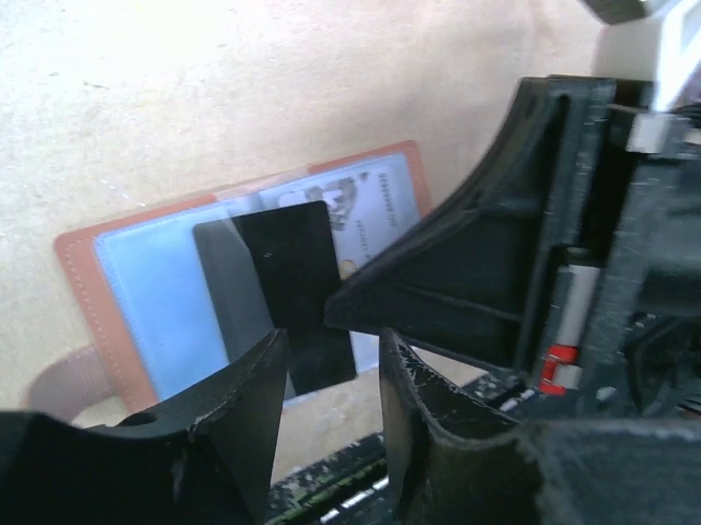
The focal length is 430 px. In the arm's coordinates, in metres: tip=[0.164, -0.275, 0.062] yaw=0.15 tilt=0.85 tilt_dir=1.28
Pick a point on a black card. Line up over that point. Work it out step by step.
Black card: at (289, 273)
Going straight down, the gripper lands at: (297, 317)
Error right in the picture ≈ -0.003 m
Error up in the picture ≈ 0.019 m
Picture right, in the arm's axes = (cos(yaw), sin(yaw)) = (cos(0.15), sin(0.15)) = (0.989, 0.149)
Picture up, in the arm's axes = (-sin(yaw), cos(yaw)) = (-0.149, 0.989)
Move = error right × picture right + error up × picture up = -0.003 × (0.989, 0.149) + 0.019 × (-0.149, 0.989) = (-0.006, 0.018) m
New position = tip + move = (0.164, -0.275) + (-0.006, 0.018) = (0.158, -0.257) m
Distance to move = √((-0.006)² + 0.018²) = 0.019 m
Lined up already (within 0.02 m)? 0.019 < 0.02, so yes
